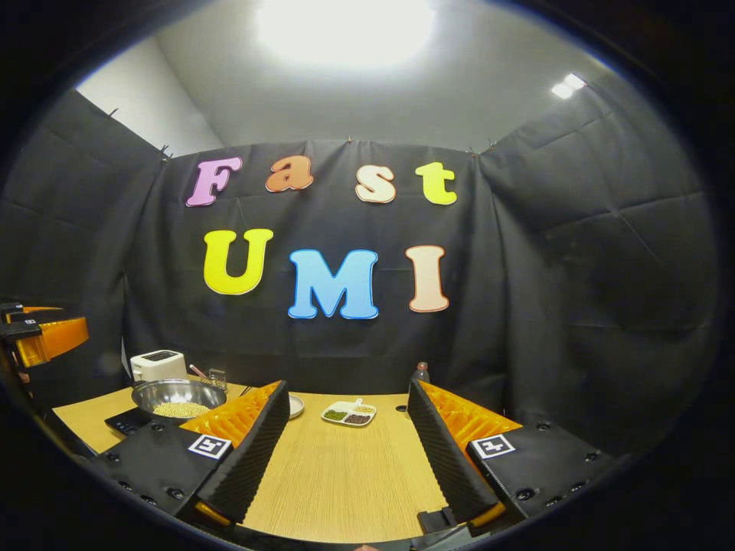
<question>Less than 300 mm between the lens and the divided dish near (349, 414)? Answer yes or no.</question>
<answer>No</answer>
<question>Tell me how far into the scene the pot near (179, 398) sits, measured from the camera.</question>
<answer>About 458 mm.</answer>
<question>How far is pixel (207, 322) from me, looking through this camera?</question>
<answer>Estimated at 866 mm.</answer>
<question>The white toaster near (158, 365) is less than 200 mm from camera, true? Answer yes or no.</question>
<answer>No</answer>
